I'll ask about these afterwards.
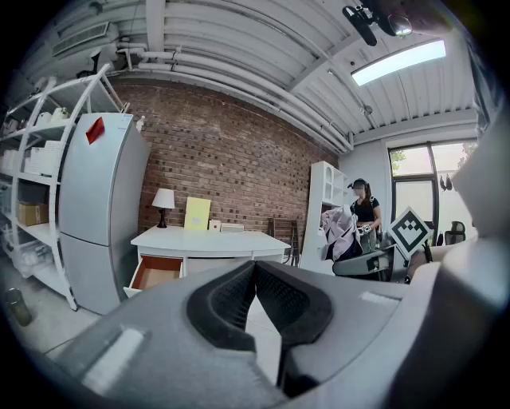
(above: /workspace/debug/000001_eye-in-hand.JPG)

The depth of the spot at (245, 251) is 853 millimetres.
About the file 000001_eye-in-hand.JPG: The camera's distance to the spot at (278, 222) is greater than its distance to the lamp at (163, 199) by 758 millimetres.
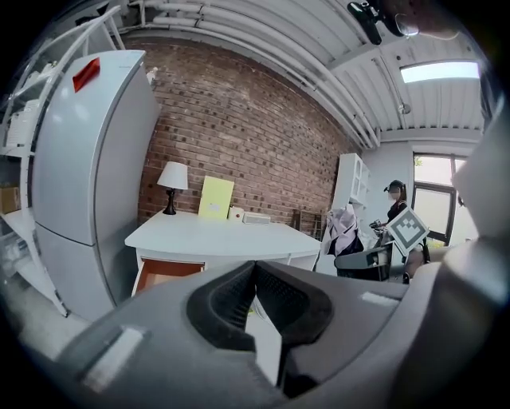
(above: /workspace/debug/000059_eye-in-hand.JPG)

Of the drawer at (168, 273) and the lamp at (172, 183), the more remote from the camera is the lamp.
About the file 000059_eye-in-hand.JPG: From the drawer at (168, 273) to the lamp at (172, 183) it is 527 millimetres.
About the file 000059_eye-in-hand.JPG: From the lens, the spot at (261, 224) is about 1065 millimetres away.
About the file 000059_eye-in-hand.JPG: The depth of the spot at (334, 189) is 1710 millimetres.
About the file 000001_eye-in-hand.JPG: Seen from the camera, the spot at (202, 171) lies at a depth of 1239 millimetres.
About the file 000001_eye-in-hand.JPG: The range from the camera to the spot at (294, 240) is 1684 millimetres.
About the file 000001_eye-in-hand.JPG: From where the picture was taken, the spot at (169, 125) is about 1046 millimetres away.
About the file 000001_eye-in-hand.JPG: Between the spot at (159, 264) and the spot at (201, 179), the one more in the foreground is the spot at (159, 264).
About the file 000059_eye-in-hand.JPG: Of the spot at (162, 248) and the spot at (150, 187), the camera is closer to the spot at (162, 248).
